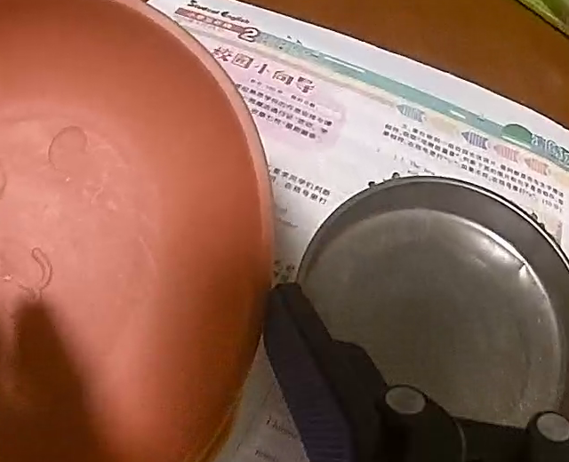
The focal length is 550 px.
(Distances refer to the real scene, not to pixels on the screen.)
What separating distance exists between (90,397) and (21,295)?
34mm

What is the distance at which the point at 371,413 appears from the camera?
84 millimetres

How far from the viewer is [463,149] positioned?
0.940 feet

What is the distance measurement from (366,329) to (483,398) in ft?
0.198

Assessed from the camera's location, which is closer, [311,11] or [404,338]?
[404,338]

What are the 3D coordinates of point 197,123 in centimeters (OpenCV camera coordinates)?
(-2.1, -2.7, 13.3)

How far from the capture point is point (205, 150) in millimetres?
133

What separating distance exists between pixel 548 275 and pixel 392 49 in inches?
6.66

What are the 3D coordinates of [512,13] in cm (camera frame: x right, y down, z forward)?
(19.0, -15.7, 38.2)

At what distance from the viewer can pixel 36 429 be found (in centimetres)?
12.1

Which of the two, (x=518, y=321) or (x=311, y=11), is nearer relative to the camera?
(x=518, y=321)

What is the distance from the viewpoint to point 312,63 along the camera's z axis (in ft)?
1.003

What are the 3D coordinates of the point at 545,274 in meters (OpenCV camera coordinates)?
(0.127, 0.024, 0.242)

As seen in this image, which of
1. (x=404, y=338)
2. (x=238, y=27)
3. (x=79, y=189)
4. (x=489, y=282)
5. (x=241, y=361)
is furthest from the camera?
(x=238, y=27)

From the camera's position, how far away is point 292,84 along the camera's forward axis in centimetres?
29.3

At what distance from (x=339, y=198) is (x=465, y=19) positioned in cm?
20.2

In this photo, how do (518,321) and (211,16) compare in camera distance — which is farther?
(211,16)

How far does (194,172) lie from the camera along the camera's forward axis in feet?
0.444

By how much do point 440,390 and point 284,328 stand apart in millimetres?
130

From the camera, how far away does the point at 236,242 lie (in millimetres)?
129

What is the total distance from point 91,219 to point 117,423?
54 mm

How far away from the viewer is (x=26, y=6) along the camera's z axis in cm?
11.9

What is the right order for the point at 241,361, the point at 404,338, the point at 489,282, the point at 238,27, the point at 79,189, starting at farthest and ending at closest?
the point at 238,27 → the point at 489,282 → the point at 404,338 → the point at 79,189 → the point at 241,361
